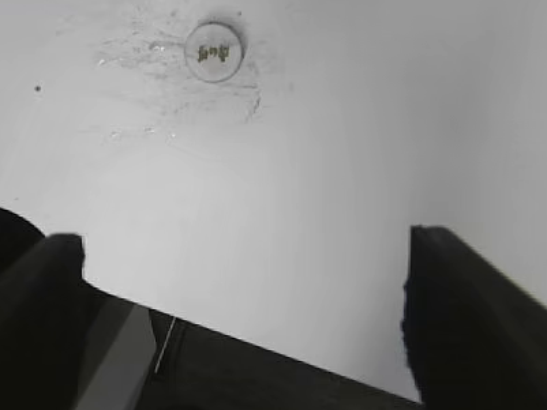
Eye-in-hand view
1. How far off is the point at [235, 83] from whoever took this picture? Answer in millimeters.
339
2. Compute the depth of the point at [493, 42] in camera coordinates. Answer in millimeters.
338
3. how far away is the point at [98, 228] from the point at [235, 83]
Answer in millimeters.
105
